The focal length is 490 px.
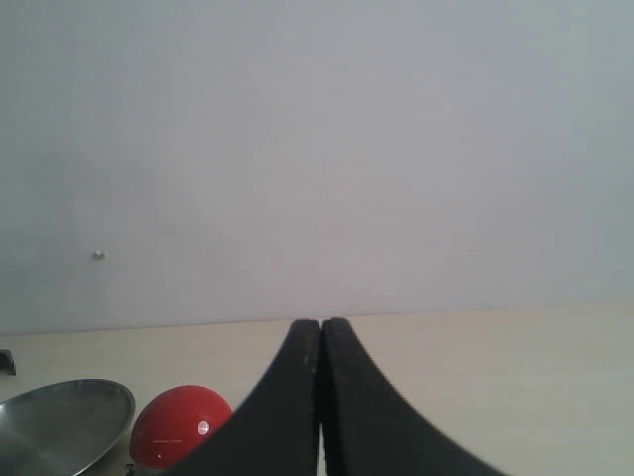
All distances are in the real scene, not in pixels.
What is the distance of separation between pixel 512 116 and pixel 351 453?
63.4cm

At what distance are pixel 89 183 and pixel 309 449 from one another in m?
0.701

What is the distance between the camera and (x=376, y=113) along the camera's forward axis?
2.083 feet

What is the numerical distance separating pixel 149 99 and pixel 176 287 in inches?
10.69

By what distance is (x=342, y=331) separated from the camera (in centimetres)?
10.9

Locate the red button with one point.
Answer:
[178,426]

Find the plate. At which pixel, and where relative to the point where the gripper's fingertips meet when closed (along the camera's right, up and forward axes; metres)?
[59, 422], offset (-0.279, -0.186, 0.415)

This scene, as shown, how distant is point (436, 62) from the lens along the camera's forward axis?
0.612 metres

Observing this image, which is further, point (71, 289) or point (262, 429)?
point (71, 289)

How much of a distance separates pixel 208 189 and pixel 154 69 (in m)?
0.169

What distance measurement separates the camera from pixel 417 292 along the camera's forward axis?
0.708 meters

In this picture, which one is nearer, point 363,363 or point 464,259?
point 363,363

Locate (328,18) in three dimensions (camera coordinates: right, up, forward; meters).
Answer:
(0.016, 0.248, 0.603)

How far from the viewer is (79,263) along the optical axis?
72.6 cm

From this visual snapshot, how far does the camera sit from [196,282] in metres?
0.726

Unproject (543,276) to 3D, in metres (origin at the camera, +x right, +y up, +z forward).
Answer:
(0.319, -0.078, 0.689)

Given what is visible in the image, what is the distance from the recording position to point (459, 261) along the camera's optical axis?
69.0cm

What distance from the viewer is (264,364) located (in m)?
0.611
